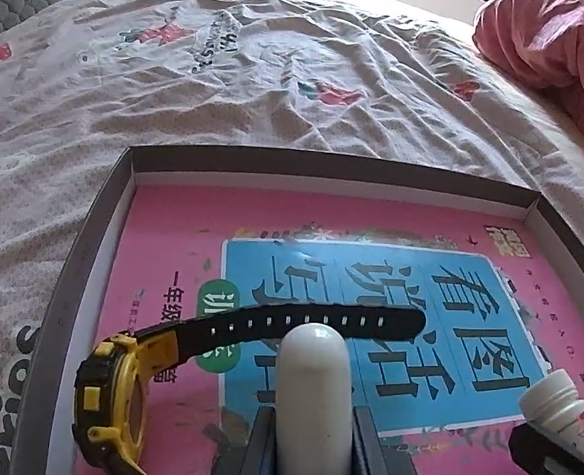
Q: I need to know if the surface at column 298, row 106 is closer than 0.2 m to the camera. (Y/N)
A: N
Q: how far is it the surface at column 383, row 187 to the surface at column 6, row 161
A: Approximately 0.280 m
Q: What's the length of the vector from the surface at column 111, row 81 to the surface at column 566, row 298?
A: Approximately 0.446 m
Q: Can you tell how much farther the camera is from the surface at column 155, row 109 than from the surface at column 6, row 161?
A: Approximately 0.074 m
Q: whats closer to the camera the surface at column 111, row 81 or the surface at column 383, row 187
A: The surface at column 383, row 187
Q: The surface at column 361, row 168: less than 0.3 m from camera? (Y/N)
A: Y
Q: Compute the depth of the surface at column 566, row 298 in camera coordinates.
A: Approximately 0.224 m
